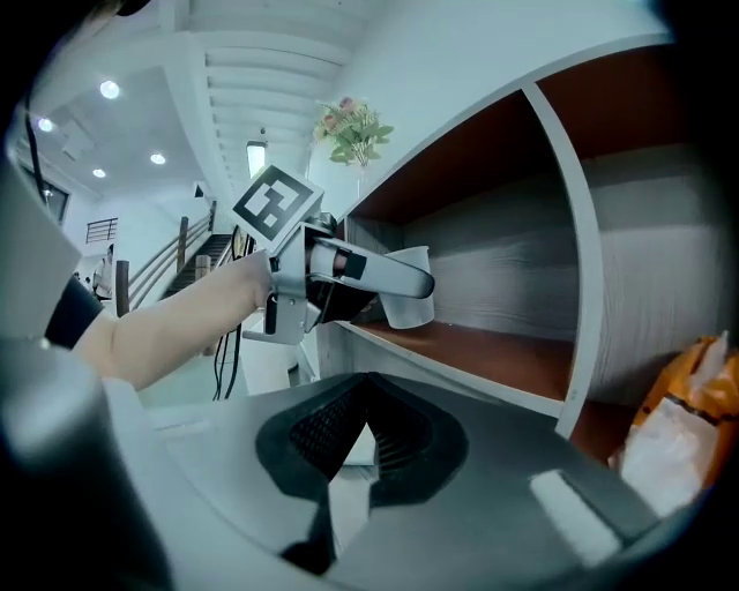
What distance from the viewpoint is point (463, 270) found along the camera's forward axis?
25.3cm

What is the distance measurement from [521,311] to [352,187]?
0.66m

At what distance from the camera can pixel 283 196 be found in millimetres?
114

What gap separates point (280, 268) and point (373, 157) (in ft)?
1.33

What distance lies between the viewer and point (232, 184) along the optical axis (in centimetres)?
235.4

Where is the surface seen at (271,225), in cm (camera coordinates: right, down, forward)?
(-7.2, -4.8, 11.4)

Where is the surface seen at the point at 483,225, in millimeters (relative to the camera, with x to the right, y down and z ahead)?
(163, -94, 218)

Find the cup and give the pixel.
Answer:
[412, 304]

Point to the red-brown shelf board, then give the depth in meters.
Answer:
(485, 358), 0.138 meters

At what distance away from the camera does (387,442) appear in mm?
81

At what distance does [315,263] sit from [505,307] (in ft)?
0.77

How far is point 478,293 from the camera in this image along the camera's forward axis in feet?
0.76

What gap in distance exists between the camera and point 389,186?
0.22 meters

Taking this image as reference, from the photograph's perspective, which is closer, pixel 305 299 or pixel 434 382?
pixel 305 299

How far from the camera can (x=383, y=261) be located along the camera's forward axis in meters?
0.14

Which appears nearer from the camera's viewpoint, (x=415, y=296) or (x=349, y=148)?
(x=415, y=296)

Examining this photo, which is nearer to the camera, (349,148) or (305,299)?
(305,299)

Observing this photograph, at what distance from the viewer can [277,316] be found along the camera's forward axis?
0.500 ft

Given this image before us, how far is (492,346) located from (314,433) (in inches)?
7.28
